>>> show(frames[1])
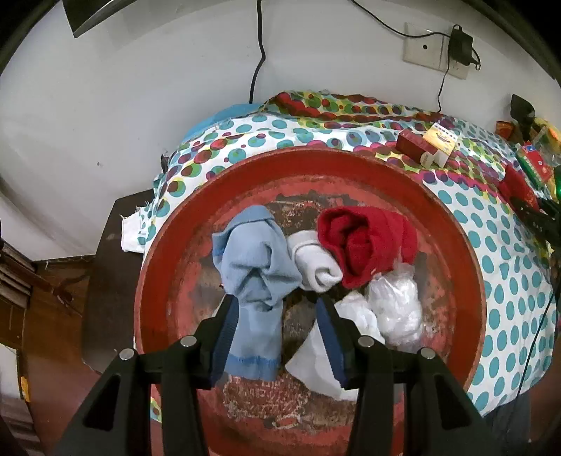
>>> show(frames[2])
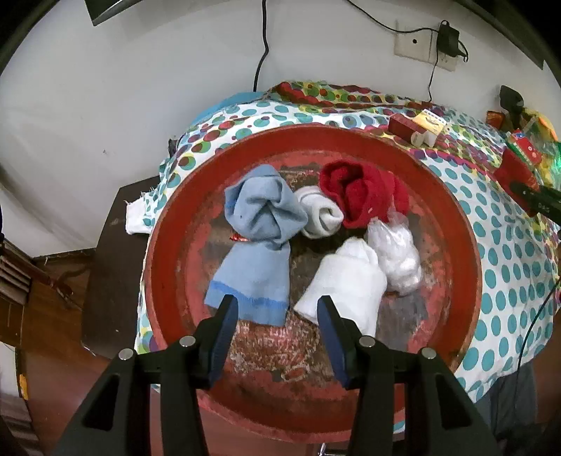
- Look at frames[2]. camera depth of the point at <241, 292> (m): 0.159
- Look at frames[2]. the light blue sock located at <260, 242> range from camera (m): 0.165
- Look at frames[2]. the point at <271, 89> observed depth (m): 0.315
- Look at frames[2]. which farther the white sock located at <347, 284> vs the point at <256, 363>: point at <256, 363>
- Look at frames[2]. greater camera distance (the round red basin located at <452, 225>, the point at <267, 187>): round red basin located at <452, 225>
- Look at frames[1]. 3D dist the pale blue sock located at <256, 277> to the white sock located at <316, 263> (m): 0.041
